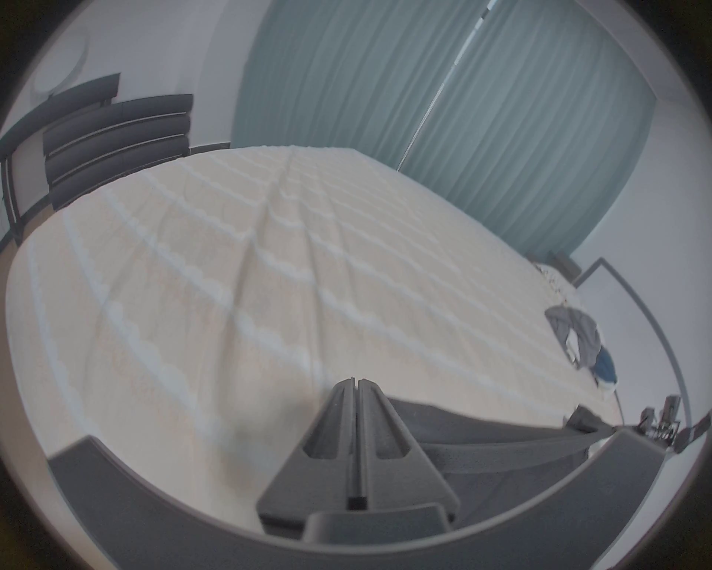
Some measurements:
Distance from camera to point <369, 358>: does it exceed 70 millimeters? Yes
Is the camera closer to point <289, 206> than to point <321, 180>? Yes
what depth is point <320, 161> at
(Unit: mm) About 551 millimeters
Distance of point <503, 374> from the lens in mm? About 217 millimeters
